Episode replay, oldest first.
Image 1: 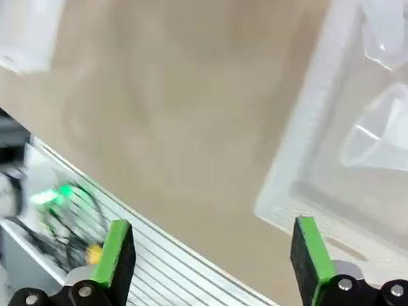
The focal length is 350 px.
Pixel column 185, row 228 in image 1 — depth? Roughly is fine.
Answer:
roughly 52 cm
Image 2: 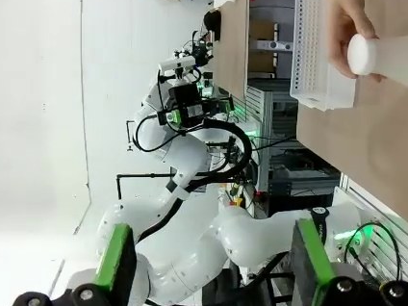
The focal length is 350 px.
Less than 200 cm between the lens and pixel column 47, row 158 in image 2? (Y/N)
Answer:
N
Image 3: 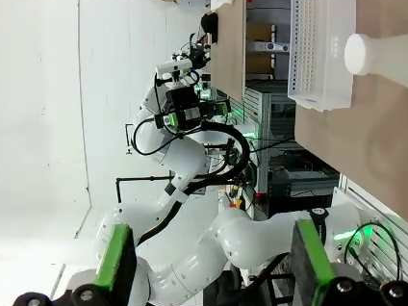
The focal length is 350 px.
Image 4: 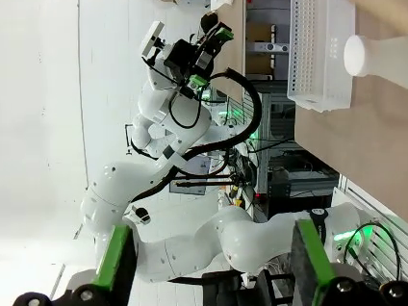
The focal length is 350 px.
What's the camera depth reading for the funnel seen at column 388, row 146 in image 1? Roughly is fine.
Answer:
roughly 36 cm
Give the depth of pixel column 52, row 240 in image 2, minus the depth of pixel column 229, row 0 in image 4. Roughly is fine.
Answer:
198 cm
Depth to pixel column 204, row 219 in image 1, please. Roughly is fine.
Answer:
roughly 50 cm
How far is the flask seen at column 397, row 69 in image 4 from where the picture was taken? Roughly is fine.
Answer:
roughly 32 cm
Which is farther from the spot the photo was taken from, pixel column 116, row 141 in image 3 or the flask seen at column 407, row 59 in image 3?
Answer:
pixel column 116, row 141 in image 3
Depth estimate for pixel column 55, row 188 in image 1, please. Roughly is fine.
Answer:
roughly 89 cm
